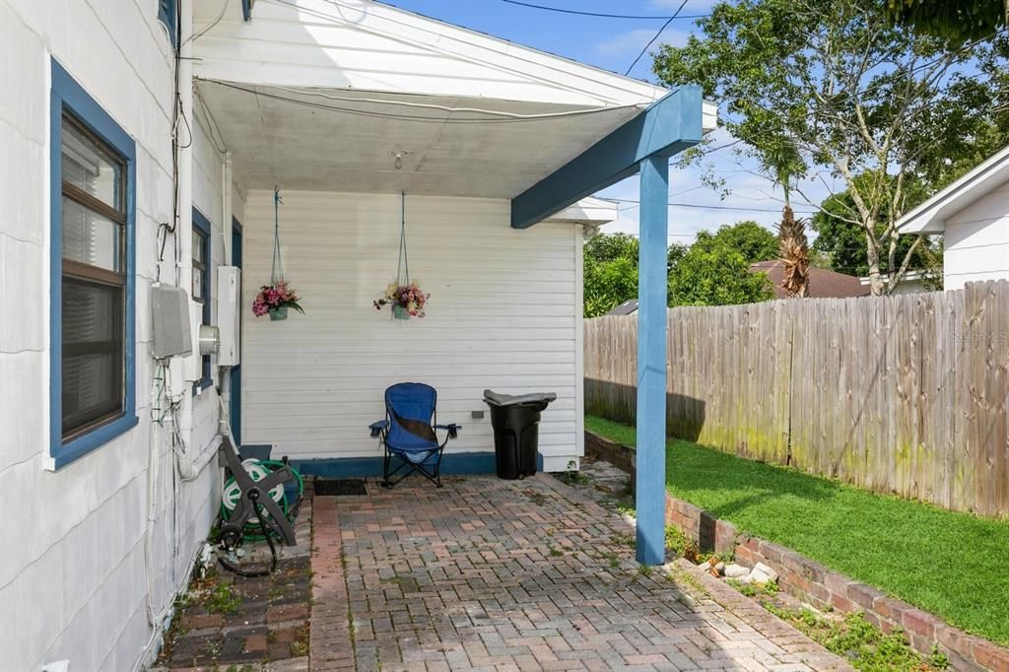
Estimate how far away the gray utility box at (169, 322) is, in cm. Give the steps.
Opposite edges: (169, 285), (172, 357)
Actual span ≈ 31.8 cm
Span in pixels = √((172 - 169)² + (357 - 285)²) = 72 px
Focal length ≈ 850 px
Distance = focal length · actual span / span in pixels = 850 · 31.8 / 72 = 375.4 cm
